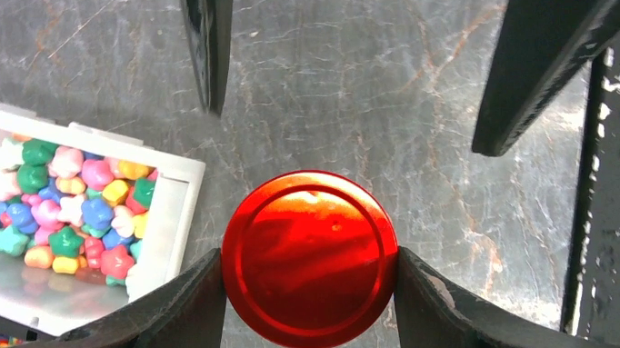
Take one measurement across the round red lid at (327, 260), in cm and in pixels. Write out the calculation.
Physical size ≈ 5.9 cm
Opposite edges: (222, 260), (395, 260)
Apparent size = 395 - 222 = 173 px
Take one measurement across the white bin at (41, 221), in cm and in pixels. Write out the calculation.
Physical size ≈ 12.0 cm
Opposite edges: (15, 320), (66, 126)
Apparent size = √((66 - 15)² + (320 - 126)²) = 201 px
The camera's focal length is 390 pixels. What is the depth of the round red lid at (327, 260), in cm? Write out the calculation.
Depth = focal length × physical size / apparent size = 390 × 5.9 / 173 = 13.3 cm
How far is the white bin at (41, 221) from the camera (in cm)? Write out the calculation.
Depth = focal length × physical size / apparent size = 390 × 12.0 / 201 = 23.3 cm
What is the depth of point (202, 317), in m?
0.107
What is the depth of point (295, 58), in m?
0.278
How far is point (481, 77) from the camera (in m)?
0.259
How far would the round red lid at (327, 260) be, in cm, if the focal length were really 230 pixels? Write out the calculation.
Depth = focal length × physical size / apparent size = 230 × 5.9 / 173 = 7.8 cm
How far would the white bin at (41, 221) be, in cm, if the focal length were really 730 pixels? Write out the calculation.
Depth = focal length × physical size / apparent size = 730 × 12.0 / 201 = 43.6 cm
